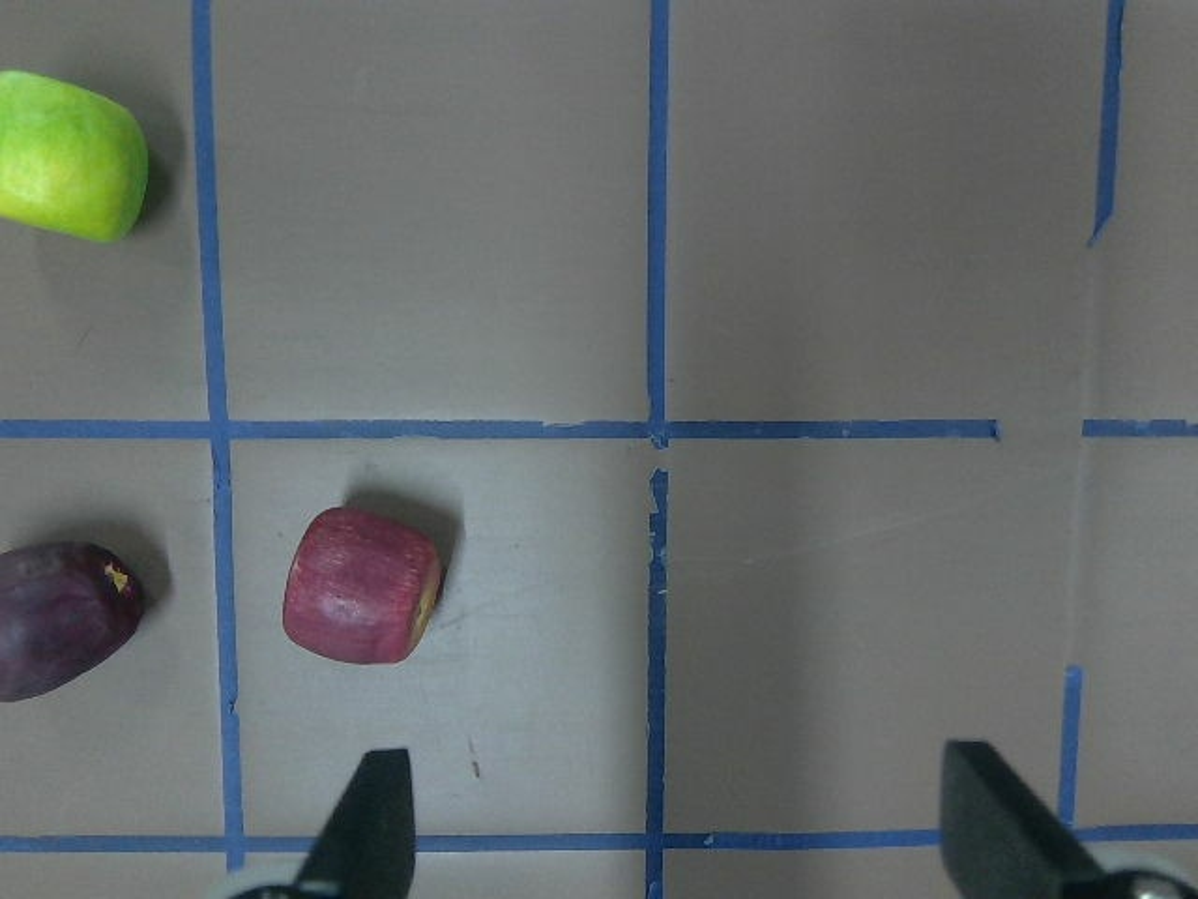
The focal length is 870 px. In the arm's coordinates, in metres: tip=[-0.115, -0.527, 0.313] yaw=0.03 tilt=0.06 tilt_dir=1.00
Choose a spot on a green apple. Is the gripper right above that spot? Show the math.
Green apple: pixel (72, 145)
Where the gripper would land: (611, 520)
Offset right in the image ≈ -0.244 m
Offset up in the image ≈ 0.189 m
Image right, in the arm's axes = (cos(yaw), sin(yaw)) = (cos(0.03), sin(0.03)) = (1.000, 0.030)
Image up, in the arm's axes = (-sin(yaw), cos(yaw)) = (-0.030, 1.000)
Move = offset right * image right + offset up * image up = -0.244 * (1.000, 0.030) + 0.189 * (-0.030, 1.000) = (-0.250, 0.182) m
Goal = tip + move = (-0.115, -0.527) + (-0.250, 0.182) = (-0.365, -0.345) m
Distance to move = sqrt((-0.250)^2 + 0.182^2) = 0.309 m
Lined up (within 0.02 m)? 0.309 >= 0.02, so no
